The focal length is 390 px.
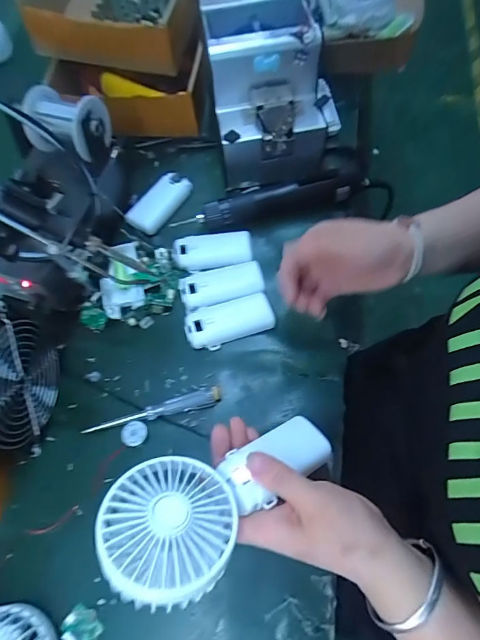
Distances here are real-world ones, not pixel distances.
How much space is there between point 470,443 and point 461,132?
203.5 centimetres

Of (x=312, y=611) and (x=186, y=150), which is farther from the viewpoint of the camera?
(x=186, y=150)

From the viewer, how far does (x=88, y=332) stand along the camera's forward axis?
43.5 cm

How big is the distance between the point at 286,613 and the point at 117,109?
60.9cm

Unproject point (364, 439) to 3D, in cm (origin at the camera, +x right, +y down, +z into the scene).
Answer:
(13.9, 13.4, 43.3)

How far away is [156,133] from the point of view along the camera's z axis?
1.922 ft

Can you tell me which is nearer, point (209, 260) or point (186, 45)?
point (209, 260)

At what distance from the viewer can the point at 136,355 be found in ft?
1.391

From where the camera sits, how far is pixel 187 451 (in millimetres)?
378

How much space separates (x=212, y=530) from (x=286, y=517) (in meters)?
0.055

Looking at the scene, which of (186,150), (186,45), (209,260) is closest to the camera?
(209,260)

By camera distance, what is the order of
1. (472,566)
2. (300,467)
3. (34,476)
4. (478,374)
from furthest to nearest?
(34,476) > (300,467) > (478,374) > (472,566)

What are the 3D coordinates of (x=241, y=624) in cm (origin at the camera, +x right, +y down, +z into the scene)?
(0.1, 25.1, 32.1)

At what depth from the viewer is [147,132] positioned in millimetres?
582

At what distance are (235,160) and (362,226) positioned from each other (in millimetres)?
197

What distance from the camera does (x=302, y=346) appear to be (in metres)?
0.420

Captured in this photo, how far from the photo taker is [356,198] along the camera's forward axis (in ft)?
1.603

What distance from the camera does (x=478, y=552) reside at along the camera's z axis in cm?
23.3

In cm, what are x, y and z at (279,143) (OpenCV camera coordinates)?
(4.7, -20.9, 45.5)

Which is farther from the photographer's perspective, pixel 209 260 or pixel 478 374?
pixel 209 260

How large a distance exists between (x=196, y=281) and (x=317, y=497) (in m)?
0.265

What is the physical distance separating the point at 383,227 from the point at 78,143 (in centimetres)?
31.8

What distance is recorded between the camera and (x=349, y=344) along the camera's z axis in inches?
16.55
